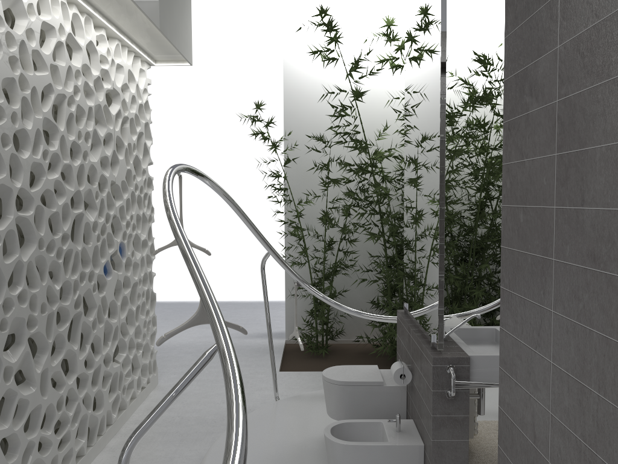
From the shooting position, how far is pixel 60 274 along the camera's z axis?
130 inches

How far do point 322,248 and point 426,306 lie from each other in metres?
3.81

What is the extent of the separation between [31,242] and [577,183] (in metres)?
2.80

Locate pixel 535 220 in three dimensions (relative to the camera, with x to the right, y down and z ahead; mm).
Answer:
(626, -31, 1480)

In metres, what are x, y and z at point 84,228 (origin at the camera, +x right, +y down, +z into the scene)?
(-1.56, -0.03, 3.73)

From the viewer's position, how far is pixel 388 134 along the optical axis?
680cm

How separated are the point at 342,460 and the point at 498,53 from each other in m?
5.56

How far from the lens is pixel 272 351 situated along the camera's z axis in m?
4.73

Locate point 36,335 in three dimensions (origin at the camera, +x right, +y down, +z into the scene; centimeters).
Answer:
(-155, 59, 305)

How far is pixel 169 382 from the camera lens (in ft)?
17.6

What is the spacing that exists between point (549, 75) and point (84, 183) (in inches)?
123

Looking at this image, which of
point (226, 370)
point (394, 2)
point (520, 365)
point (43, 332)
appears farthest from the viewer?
point (394, 2)

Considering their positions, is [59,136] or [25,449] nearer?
[25,449]

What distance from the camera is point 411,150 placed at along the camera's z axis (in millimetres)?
3594

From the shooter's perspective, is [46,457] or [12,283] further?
[46,457]

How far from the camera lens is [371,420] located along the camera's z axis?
3327mm

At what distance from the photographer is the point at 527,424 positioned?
1.54 metres

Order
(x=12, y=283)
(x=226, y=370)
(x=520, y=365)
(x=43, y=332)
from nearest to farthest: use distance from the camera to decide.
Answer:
(x=520, y=365) → (x=226, y=370) → (x=12, y=283) → (x=43, y=332)

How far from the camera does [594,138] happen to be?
3.83 feet

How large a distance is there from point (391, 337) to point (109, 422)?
301cm

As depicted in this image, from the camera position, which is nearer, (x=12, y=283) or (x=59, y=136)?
(x=12, y=283)

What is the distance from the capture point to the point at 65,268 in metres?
3.43

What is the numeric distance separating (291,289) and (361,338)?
114 cm
